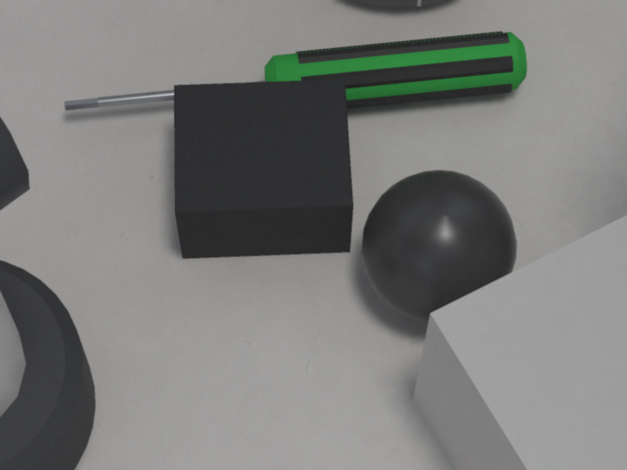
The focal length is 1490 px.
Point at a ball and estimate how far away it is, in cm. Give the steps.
Location: (436, 242)
Opposite edges: (369, 278), (499, 200)
Size in the image = √((499 − 369)² + (278 − 200)²) = 152 px
Physical size ≈ 4.1 cm
Depth = focal length × physical size / size in the image = 1490 × 4.1 / 152 = 40.2 cm
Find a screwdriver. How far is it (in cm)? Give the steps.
Location: (389, 70)
Opposite edges: (386, 42), (392, 104)
Size in the image = √((392 − 386)² + (104 − 42)²) = 62 px
Physical size ≈ 1.8 cm
Depth = focal length × physical size / size in the image = 1490 × 1.8 / 62 = 43.3 cm
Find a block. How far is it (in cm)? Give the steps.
Location: (262, 168)
Opposite edges: (175, 172), (350, 165)
Size in the image = √((350 − 175)² + (172 − 165)²) = 175 px
Physical size ≈ 4.9 cm
Depth = focal length × physical size / size in the image = 1490 × 4.9 / 175 = 41.7 cm
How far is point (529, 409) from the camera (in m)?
0.35
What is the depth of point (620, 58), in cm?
46.5
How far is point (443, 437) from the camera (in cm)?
39.9
